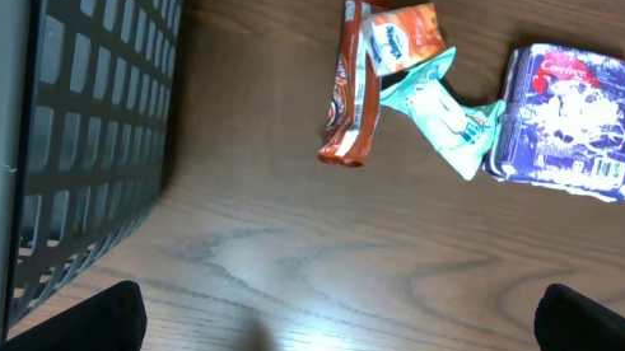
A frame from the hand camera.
Is the surface at (x=581, y=210) more distant from the camera than 56 centimeters? Write 1 for yes and 0 for no. -> 0
How far apart are the surface at (x=416, y=277) and the surface at (x=581, y=210) in real space, point to point? -> approx. 18.5 centimeters
Which is nearer to us in this shot, the surface at (x=126, y=227) or the surface at (x=209, y=207)? -> the surface at (x=126, y=227)
Roughly how far is the surface at (x=480, y=42) from the surface at (x=126, y=227) in the actual scene? -> approx. 36.3 centimeters
Estimate how far from the lens the surface at (x=615, y=122) is. -> approx. 34.3 centimeters
Answer this for the image: the surface at (x=124, y=76) closer to the camera than the surface at (x=480, y=42)? Write 1 for yes and 0 for no. -> 1
